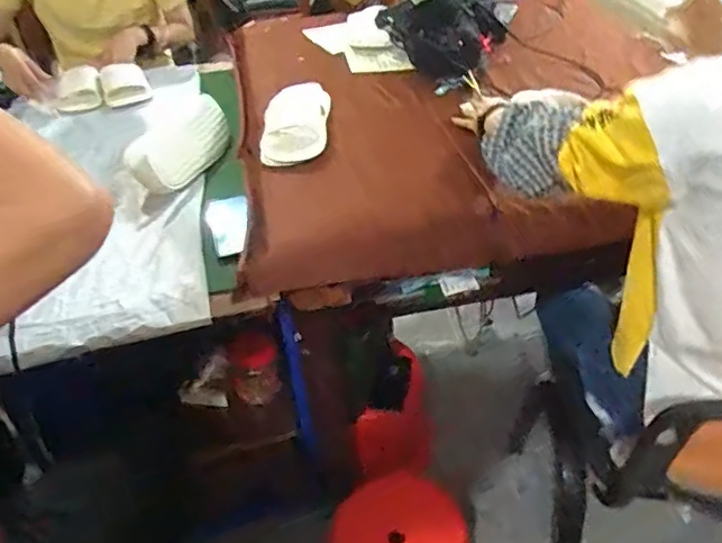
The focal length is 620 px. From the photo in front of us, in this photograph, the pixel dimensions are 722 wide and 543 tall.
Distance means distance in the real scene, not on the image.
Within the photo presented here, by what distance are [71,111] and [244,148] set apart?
1.529 ft

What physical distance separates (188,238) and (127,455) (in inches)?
17.16

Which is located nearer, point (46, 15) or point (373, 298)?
point (373, 298)

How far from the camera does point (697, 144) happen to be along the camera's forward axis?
0.595m

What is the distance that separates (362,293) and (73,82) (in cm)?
93.3

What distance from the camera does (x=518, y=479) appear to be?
1387 mm

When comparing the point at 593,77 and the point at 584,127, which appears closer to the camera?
the point at 584,127

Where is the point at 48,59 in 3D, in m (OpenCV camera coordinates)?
(-0.859, -0.588, 1.766)

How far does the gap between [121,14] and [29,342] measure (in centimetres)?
101.2

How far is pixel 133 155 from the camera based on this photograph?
1.125m

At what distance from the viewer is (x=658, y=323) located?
2.576 ft

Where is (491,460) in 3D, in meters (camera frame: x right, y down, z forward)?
(0.295, 0.425, 1.410)

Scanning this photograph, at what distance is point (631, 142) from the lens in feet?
2.105

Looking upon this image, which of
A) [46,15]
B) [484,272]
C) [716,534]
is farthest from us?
[46,15]

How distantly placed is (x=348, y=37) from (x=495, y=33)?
1.067 feet

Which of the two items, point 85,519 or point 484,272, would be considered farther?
point 85,519

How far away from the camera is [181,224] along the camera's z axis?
1091mm

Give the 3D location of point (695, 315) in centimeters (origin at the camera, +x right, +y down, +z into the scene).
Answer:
(40.9, 5.4, 73.9)

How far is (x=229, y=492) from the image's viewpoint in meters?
1.235

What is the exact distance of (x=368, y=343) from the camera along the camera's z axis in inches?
49.34

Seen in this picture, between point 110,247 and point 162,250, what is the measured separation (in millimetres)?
76

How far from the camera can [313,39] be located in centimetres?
137.1

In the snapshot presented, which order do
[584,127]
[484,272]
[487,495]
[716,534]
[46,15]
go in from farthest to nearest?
[46,15] → [487,495] → [716,534] → [484,272] → [584,127]
